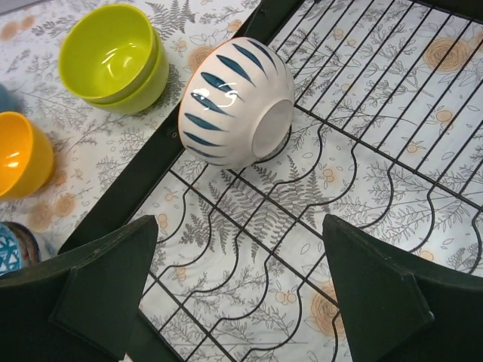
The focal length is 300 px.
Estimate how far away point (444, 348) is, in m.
0.06
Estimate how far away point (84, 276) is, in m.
0.08
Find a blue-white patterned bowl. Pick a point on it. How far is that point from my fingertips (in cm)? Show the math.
Where the fingertips would meet: at (239, 222), depth ≈ 14.9 cm
Blue-white patterned bowl: at (235, 118), depth ≈ 21.0 cm
Ahead = object depth − fingertip depth = 21.0 − 14.9 = 6.1 cm
Right of the fingertips ≈ -0.3 cm
Down from the fingertips ≈ -6.6 cm
Distance = √(ahead² + right² + down²) = √(6.1² + (-0.3)² + (-6.6)²) = 9.0 cm
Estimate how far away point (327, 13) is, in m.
0.33
